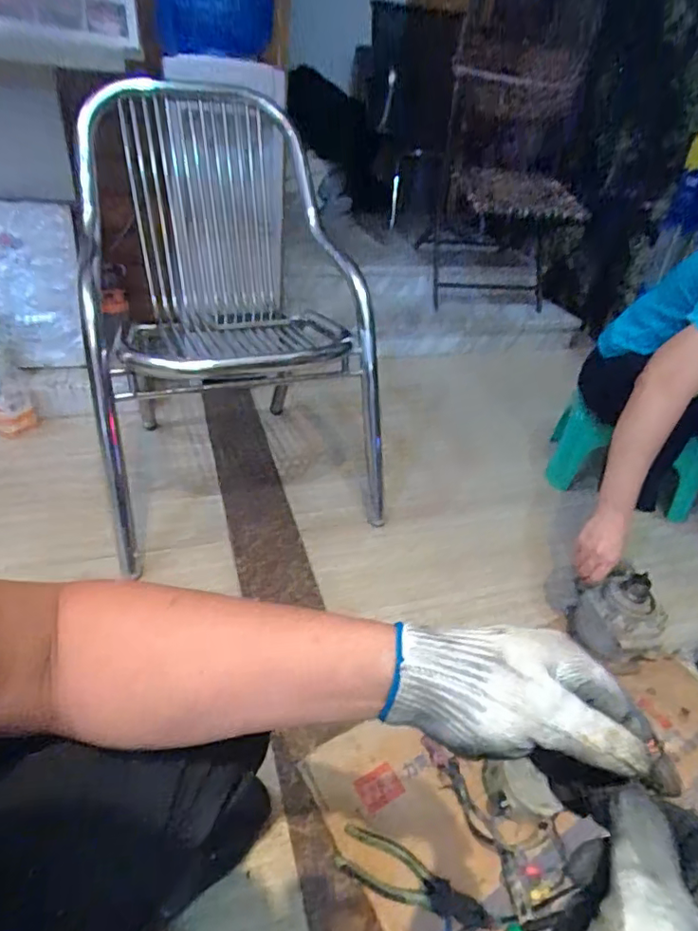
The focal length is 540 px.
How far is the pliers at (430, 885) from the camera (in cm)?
67.1
